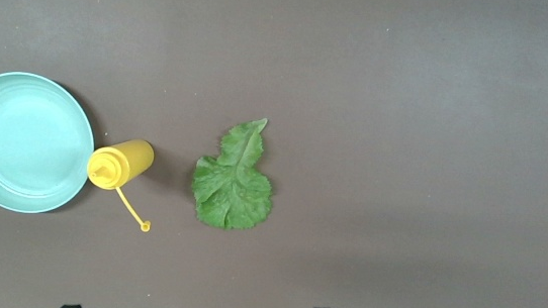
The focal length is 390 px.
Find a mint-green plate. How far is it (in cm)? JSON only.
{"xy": [23, 131], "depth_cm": 56.2}
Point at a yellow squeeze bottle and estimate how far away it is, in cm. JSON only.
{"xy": [113, 165], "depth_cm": 41.7}
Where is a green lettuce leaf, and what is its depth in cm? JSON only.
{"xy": [232, 193], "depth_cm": 56.8}
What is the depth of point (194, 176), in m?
0.564
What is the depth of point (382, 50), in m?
0.533
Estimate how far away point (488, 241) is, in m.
0.577
